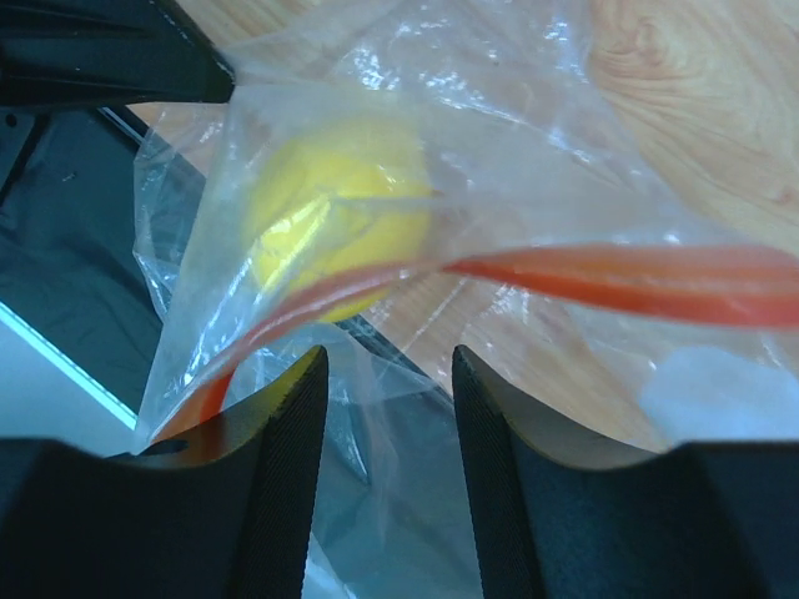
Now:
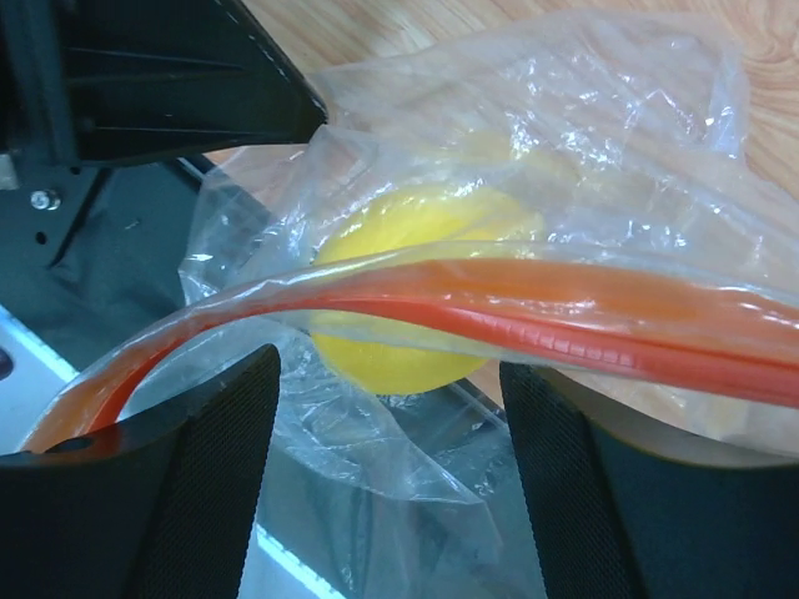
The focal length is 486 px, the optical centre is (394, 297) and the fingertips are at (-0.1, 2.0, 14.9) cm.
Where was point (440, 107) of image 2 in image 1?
[337, 67]
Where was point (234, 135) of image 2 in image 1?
[143, 91]
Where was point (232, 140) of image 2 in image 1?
[142, 96]
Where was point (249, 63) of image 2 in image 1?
[149, 25]
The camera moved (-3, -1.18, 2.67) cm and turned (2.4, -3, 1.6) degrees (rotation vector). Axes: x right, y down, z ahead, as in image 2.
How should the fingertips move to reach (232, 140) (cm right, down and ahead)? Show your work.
Match in image 1: (142, 96)
Lens distortion: small
With the camera's turn undone = (142, 96) rotated by (-2.4, 3, -1.6) degrees = (172, 131)
Shift in x = 172 - 232 = -60 px
Pixels from centre = 172 - 394 = -222 px
Depth = (focal length × move right - pixels from centre × move ahead) / shift = (486 × (-3) - (-222) × 2.67) / (-60) = (-1458 - (-592.74)) / (-60) = -865.26 / (-60) = 14.4 cm
Right of the camera = (x - centre x) × depth / focal length = (232 - 394) × 14.4 / 486 = -4.8 cm
Down from the camera = (y - centre y) × depth / focal length = (140 - 297) × 14.4 / 486 = -4.7 cm
From the fingertips = (right, down, depth) - fingertips = (-4.8, -4.7, 14.4) - (-0.1, 2.0, 14.9) = (-4.7, -6.7, -0.5) cm
If I closed now, would that point be between the fingertips? no
